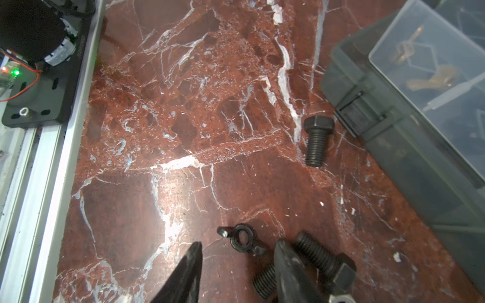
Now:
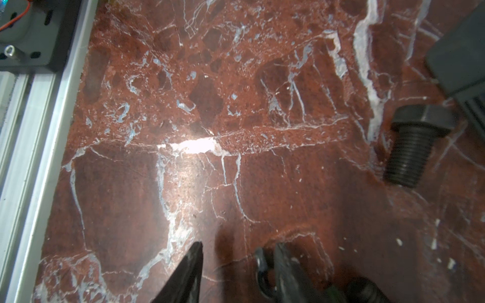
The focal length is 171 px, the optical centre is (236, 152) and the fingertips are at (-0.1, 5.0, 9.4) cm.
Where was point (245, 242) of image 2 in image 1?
[223, 225]
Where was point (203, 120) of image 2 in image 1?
[184, 144]
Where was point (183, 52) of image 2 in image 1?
[164, 98]
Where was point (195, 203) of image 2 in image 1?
[183, 204]
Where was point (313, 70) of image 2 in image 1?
[255, 101]
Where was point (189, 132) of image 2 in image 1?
[174, 154]
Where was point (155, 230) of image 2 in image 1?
[154, 230]
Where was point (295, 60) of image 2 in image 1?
[243, 96]
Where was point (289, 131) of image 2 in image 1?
[244, 143]
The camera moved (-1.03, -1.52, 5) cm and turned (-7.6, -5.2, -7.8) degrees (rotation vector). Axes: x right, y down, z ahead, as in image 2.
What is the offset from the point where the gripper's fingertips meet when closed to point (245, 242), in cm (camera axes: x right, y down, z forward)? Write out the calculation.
In image 1: (223, 225)
Lens distortion: small
With the camera's turn undone = (223, 225) rotated by (7.6, 5.2, 7.8) degrees = (231, 198)
Disparity in y = 198 - 242 = -44 px
Pixels from centre = 198 - 152 = 46 px
Depth = (focal length * move down - pixels from centre * move ahead) / disparity = (171 * (-1.52) - 46 * 5) / (-44) = (-259.92 - 230) / (-44) = -489.92 / (-44) = 11.1 cm
Right of the camera ~ 0.6 cm
Down from the camera ~ 5.5 cm
From the fingertips = (right, down, depth) - fingertips = (0.6, 5.5, 11.1) - (-0.1, 5.0, 9.4) = (0.7, 0.5, 1.7) cm
Between the fingers? maybe
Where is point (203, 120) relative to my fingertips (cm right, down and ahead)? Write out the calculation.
In image 1: (184, 144)
Lens distortion: small
With the camera's turn undone = (184, 144) rotated by (7.6, 5.2, 7.8) degrees = (203, 116)
Disparity in y = 116 - 120 = -4 px, too small to triangulate
Depth ~ 12.8 cm
Right of the camera = (x - centre x) * depth / focal length = (203 - 236) * 12.8 / 171 = -2.5 cm
Down from the camera = (y - centre y) * depth / focal length = (120 - 152) * 12.8 / 171 = -2.4 cm
From the fingertips = (right, down, depth) - fingertips = (-2.5, -2.4, 12.8) - (-0.1, 5.0, 9.4) = (-2.4, -7.4, 3.4) cm
Between the fingers? no
